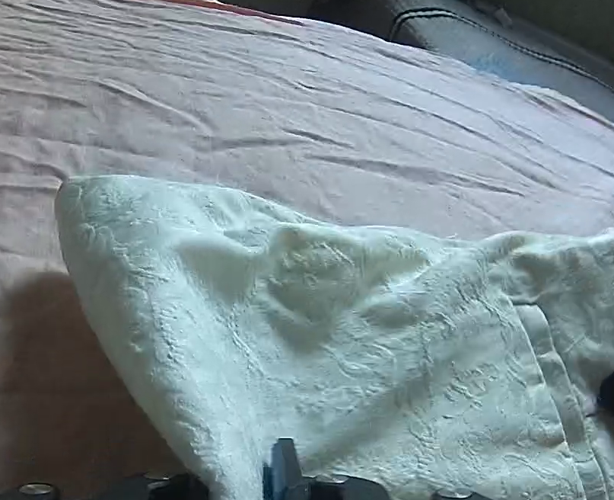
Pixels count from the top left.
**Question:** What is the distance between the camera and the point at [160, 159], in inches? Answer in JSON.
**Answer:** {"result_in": 11.2}

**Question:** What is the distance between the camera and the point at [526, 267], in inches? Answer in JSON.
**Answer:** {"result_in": 9.1}

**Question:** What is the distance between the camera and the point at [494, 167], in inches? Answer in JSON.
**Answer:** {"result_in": 17.0}

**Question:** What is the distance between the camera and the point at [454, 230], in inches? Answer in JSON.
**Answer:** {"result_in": 13.3}

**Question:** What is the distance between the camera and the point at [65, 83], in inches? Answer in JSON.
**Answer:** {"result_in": 12.1}

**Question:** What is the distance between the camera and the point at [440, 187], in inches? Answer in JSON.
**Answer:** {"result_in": 14.6}

